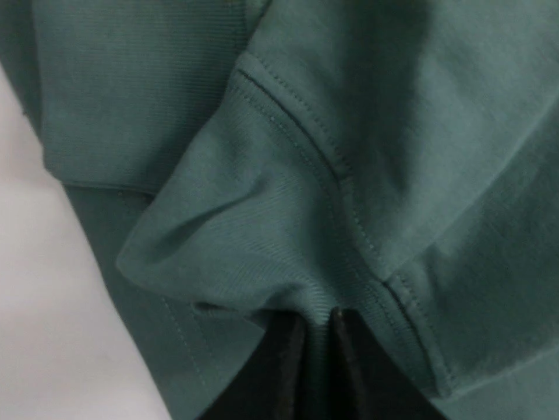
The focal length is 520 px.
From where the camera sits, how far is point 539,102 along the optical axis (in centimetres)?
14.6

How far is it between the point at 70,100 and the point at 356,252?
0.308ft

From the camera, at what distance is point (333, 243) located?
152mm

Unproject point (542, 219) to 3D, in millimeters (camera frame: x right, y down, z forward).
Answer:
(79, 3, 155)

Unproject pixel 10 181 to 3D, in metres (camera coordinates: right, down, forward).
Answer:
(-0.079, -0.008, 0.160)

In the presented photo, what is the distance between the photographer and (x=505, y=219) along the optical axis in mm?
158

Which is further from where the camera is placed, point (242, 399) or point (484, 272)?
point (484, 272)

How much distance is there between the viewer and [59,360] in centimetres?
17.3

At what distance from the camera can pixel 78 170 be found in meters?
0.161

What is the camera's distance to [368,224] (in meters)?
0.150

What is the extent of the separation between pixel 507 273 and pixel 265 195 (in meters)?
0.078

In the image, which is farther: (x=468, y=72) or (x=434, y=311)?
(x=434, y=311)

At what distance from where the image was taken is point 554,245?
0.509ft

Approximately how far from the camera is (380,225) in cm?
15.0

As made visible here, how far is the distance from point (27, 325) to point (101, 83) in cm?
8.0

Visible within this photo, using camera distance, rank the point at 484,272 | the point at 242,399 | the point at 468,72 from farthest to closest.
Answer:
the point at 484,272, the point at 468,72, the point at 242,399

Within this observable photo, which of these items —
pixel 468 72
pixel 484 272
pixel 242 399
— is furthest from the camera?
pixel 484 272

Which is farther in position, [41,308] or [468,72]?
[41,308]

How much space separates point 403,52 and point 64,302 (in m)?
0.125

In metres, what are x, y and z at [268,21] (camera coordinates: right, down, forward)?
(-0.003, -0.051, 0.145)

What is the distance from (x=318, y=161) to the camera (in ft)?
0.494

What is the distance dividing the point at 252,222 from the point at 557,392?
0.121m

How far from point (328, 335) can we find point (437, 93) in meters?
0.073
